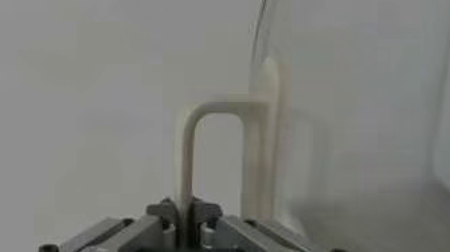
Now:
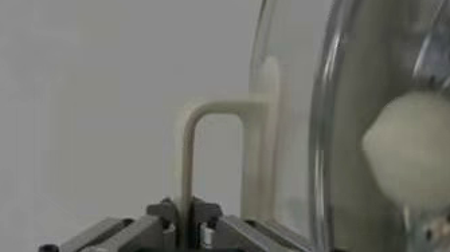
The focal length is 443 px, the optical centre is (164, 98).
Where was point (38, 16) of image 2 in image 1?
out of view
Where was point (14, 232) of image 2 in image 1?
out of view
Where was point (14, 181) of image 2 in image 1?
out of view
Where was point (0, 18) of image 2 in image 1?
out of view
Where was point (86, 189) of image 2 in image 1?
out of view
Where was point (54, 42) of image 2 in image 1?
out of view
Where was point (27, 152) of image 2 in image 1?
out of view
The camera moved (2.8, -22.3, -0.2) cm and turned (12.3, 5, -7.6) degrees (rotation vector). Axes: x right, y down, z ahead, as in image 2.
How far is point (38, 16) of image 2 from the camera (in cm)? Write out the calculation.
Match in image 1: out of view, so can't triangulate
Depth ≈ 49.6 cm
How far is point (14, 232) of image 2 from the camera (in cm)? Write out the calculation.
Match in image 1: out of view, so can't triangulate
Depth ≈ 53.1 cm
